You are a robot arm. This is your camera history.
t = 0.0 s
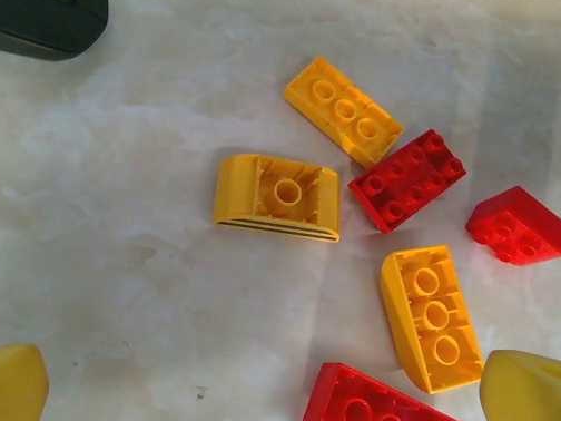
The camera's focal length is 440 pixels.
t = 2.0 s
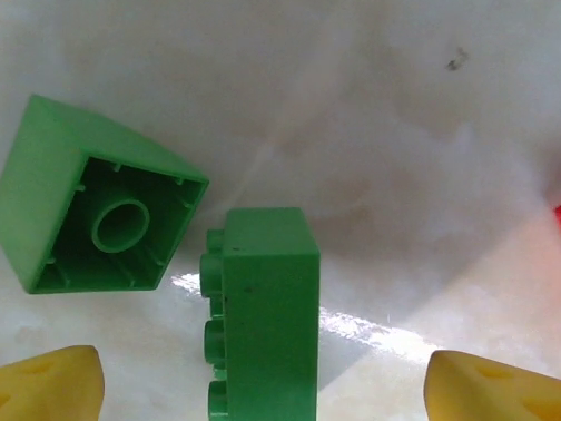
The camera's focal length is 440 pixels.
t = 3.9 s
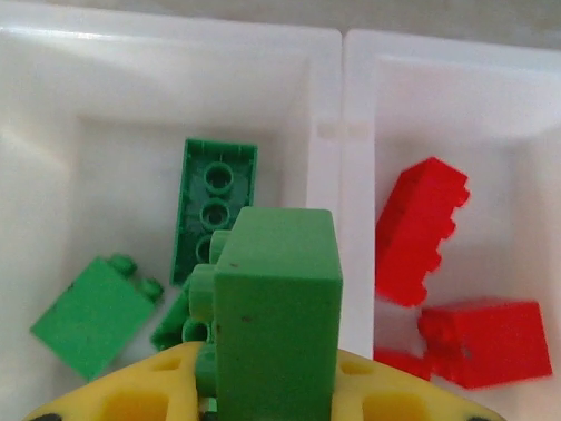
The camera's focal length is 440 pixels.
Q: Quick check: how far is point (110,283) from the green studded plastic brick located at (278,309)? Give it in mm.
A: 126
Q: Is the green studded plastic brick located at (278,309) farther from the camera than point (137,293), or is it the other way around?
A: point (137,293)
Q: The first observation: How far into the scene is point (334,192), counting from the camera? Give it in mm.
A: 214
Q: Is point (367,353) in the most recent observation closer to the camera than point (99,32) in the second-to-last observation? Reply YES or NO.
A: NO.
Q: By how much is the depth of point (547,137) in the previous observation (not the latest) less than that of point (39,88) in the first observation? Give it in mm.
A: 95
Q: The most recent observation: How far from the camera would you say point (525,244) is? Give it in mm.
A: 217
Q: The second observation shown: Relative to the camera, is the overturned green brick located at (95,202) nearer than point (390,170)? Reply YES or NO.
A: YES.
